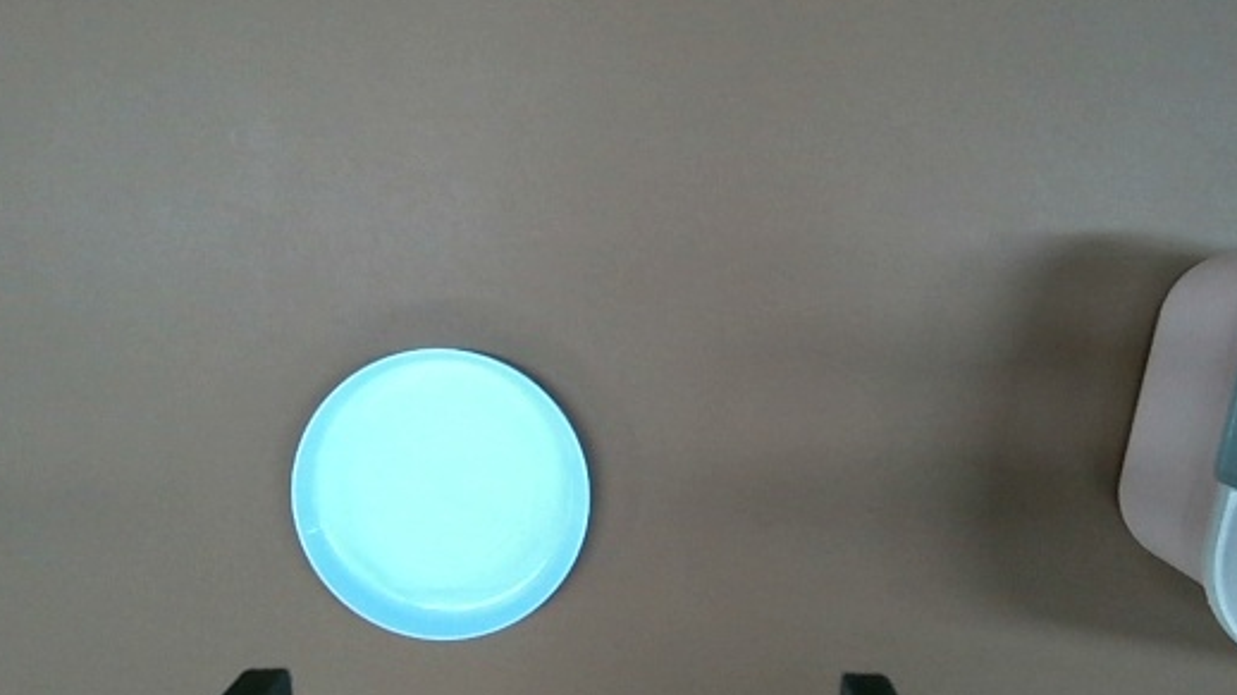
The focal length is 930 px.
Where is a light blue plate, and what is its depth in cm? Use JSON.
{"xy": [438, 471], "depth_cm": 59.2}
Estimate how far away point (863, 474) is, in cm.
59.6
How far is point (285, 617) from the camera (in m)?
0.605
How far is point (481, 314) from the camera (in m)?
0.584
